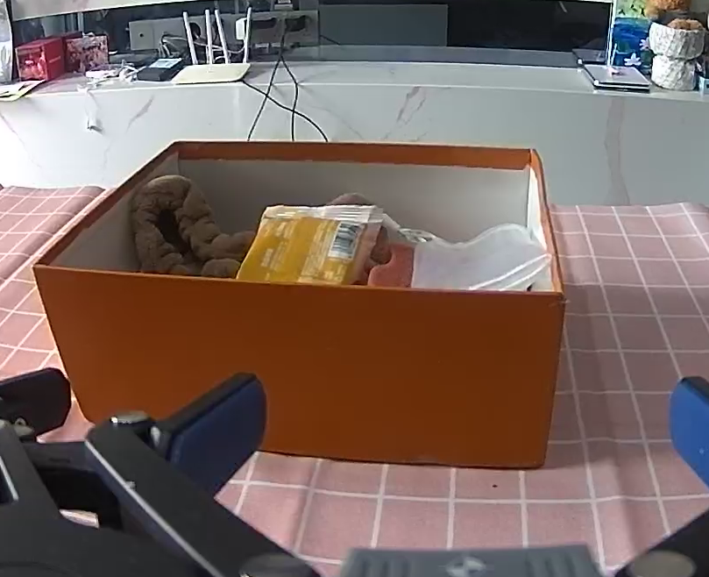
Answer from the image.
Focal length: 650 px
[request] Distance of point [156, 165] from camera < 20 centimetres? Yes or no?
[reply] no
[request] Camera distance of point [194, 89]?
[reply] 158 centimetres
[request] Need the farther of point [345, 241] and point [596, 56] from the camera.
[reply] point [596, 56]
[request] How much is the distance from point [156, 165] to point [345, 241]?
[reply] 18 centimetres
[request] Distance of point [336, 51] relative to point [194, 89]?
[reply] 41 centimetres
